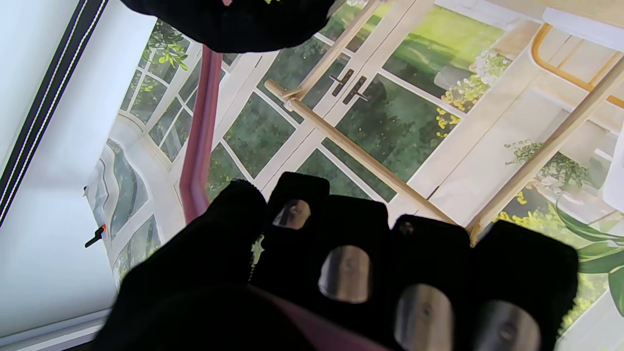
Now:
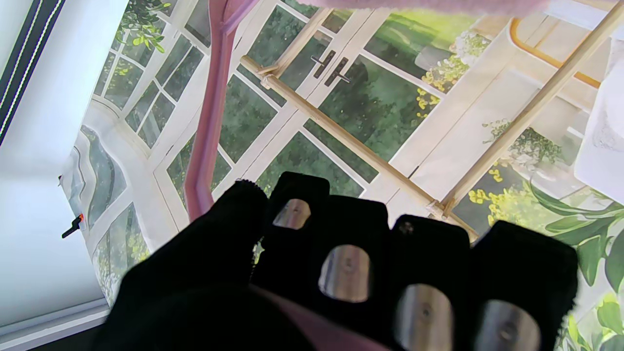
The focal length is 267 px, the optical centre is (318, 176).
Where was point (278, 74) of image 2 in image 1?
[301, 97]
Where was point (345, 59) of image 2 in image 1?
[363, 78]
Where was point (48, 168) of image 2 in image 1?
[75, 179]
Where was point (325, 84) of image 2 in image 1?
[344, 102]
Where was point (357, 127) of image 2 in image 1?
[375, 146]
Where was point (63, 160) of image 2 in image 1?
[89, 172]
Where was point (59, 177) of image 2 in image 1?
[84, 188]
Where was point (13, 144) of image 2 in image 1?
[44, 155]
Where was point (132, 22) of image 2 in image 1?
[158, 41]
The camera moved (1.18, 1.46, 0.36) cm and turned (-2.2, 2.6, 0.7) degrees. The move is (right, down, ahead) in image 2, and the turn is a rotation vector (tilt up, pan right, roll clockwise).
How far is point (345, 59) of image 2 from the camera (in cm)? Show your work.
Match in image 1: (363, 78)
Lens distortion: small
Corrected for the turn = (363, 78) rotated by (2.2, -2.6, -0.7) degrees = (350, 66)
Shift in y = 66 − 59 = 7 px, too small to triangulate
Estimated depth ≈ 60.9 cm
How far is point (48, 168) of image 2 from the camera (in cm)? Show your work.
Match in image 1: (75, 179)
Lens distortion: small
Corrected for the turn = (75, 179) rotated by (2.2, -2.6, -0.7) degrees = (52, 172)
Shift in x = 52 − 48 = 4 px, too small to triangulate
Estimated depth ≈ 102.9 cm
